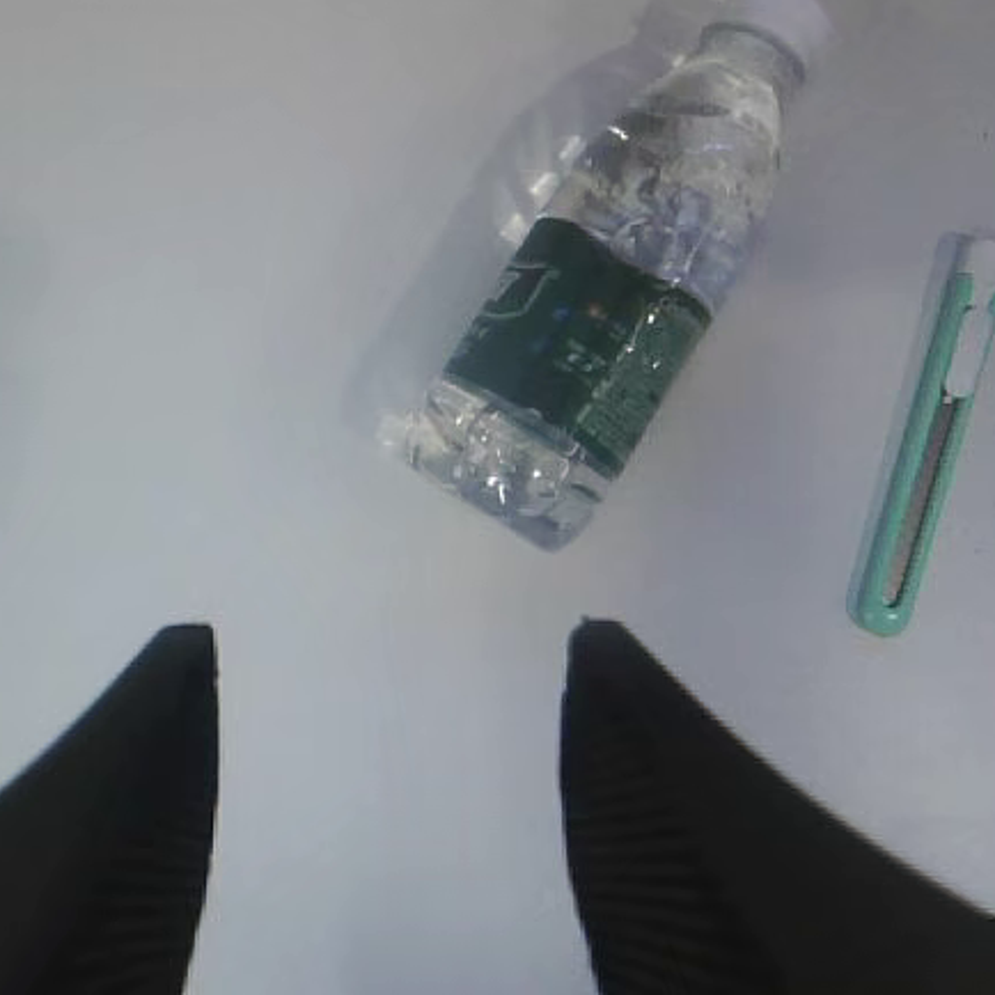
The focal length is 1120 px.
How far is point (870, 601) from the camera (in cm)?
35.8
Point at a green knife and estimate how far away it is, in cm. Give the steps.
Pixel: (925, 445)
Endpoints: (874, 631), (990, 242)
Size in the image = √((990 − 874)² + (631 − 242)²) = 406 px
Physical size ≈ 12.8 cm
Distance = focal length × physical size ÷ size in the image = 1120 × 12.8 ÷ 406 = 35.3 cm
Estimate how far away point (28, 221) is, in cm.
37.1
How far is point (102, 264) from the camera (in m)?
0.370
